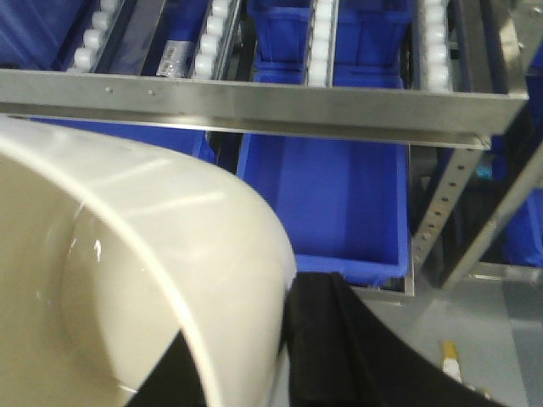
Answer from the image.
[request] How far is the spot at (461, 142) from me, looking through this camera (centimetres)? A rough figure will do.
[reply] Approximately 52 cm
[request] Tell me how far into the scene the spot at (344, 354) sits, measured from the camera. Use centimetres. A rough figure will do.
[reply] Approximately 8 cm
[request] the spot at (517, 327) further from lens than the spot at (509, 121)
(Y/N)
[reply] Y
